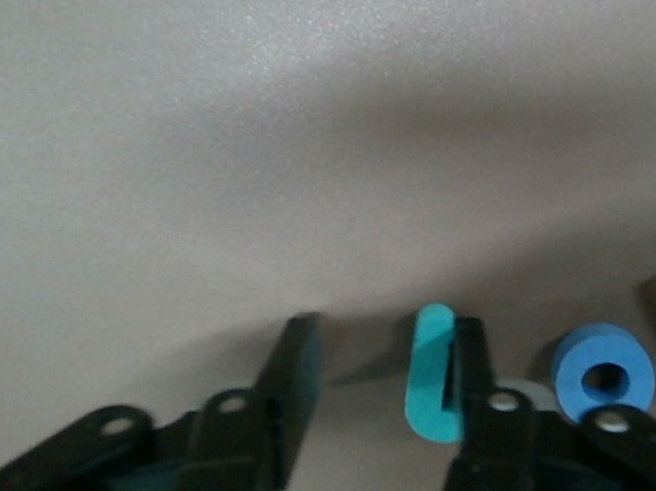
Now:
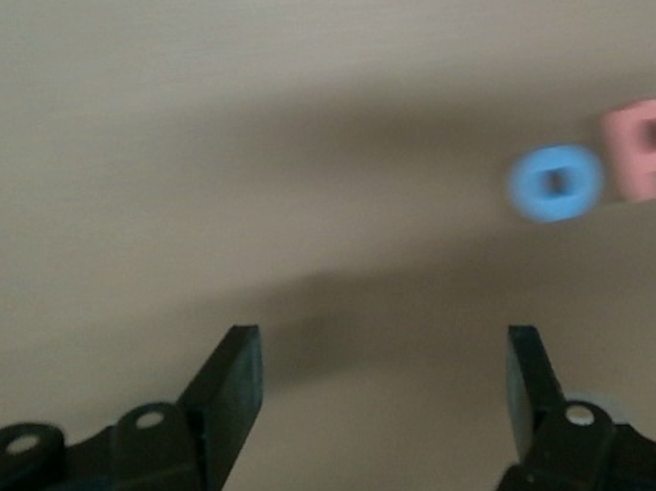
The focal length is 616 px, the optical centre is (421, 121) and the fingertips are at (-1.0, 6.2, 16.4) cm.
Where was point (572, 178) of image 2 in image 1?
[624, 372]
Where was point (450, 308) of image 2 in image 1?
out of view
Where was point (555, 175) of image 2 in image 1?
[604, 369]
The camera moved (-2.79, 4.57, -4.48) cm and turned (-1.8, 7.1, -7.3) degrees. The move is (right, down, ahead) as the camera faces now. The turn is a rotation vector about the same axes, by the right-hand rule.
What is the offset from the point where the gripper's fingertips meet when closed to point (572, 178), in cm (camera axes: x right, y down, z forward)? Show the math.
Match in image 1: (624, 372)
Lens distortion: small
With the camera's turn undone = (624, 372) rotated by (1.8, -7.1, 7.3) degrees = (510, 361)
Shift in y = 361 - 178 = 183 px
Pixels from centre = 361 - 121 = 240 px
Depth = (focal length * move down - pixels from centre * move ahead) / shift = (616 * 4.57 - 240 * (-4.48)) / 183 = (2815.12 - (-1075.2)) / 183 = 3890.32 / 183 = 21.3 cm
Right of the camera = (x - centre x) * depth / focal length = (572 - 421) * 21.3 / 616 = 5.2 cm
Down from the camera = (y - centre y) * depth / focal length = (178 - 121) * 21.3 / 616 = 2.0 cm
From the fingertips = (right, down, depth) - fingertips = (5.2, 2.0, 21.3) - (-1.0, 6.2, 16.4) = (6.2, -4.2, 4.9) cm
Would closing now pinch that exact spot? no
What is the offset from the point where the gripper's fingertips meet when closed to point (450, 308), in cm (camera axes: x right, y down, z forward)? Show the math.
Match in image 1: out of view, so can't triangulate
Depth ~ 21.3 cm
Right of the camera = (x - centre x) * depth / focal length = (450 - 421) * 21.3 / 616 = 1.0 cm
Down from the camera = (y - centre y) * depth / focal length = (308 - 121) * 21.3 / 616 = 6.5 cm
From the fingertips = (right, down, depth) - fingertips = (1.0, 6.5, 21.3) - (-1.0, 6.2, 16.4) = (2.0, 0.3, 4.9) cm
Would closing now pinch that exact spot? no
